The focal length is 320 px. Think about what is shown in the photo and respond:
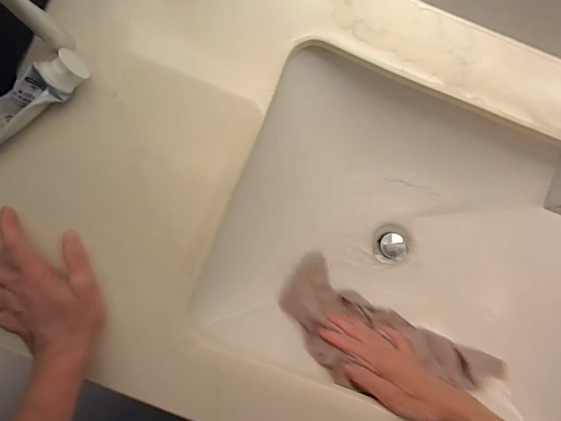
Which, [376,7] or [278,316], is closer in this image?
[376,7]

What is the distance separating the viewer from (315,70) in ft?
1.25

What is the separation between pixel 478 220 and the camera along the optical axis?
46.0 centimetres

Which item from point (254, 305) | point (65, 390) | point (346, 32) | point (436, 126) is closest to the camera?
point (65, 390)

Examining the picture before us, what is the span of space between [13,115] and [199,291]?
25.1 cm

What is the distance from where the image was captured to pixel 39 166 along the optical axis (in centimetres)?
35.9

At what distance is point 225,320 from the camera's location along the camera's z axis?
0.37 meters

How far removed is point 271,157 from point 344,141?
11.4 centimetres

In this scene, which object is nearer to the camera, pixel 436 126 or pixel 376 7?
pixel 376 7

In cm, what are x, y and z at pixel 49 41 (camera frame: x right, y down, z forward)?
(-21.6, -15.9, 30.9)

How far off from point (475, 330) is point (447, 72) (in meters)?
0.34

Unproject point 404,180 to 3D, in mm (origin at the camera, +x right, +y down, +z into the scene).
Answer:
(183, -43, 474)

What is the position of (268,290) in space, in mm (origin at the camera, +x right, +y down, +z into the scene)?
(-14, 99, 403)

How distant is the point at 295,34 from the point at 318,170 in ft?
0.55

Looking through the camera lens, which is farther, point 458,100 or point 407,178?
point 407,178

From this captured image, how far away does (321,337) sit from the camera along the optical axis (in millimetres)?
404

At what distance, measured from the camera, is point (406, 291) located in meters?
0.48

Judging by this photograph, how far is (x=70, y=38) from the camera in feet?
1.08

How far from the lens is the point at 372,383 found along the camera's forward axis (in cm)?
34.5

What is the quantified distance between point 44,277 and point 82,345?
0.07m

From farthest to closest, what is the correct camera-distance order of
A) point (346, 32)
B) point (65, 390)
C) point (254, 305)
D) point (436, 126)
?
1. point (436, 126)
2. point (254, 305)
3. point (346, 32)
4. point (65, 390)

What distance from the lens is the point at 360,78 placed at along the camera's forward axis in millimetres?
405

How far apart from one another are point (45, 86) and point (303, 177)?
29.3cm
